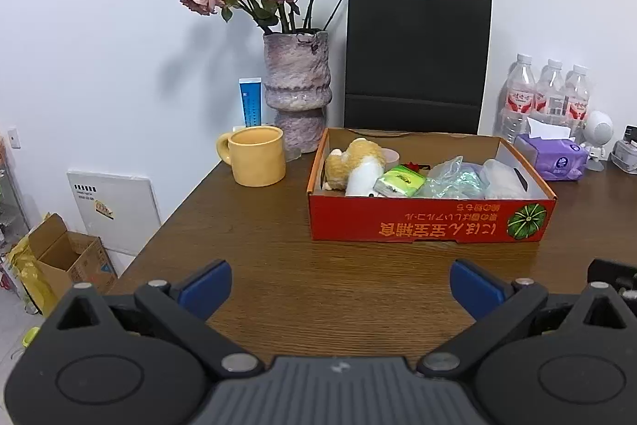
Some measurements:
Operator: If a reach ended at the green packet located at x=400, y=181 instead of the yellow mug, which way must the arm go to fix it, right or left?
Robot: left
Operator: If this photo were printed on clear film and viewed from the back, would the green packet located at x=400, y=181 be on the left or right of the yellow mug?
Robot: left
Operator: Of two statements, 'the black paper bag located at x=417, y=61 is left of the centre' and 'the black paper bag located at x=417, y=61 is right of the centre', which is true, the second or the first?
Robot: the second
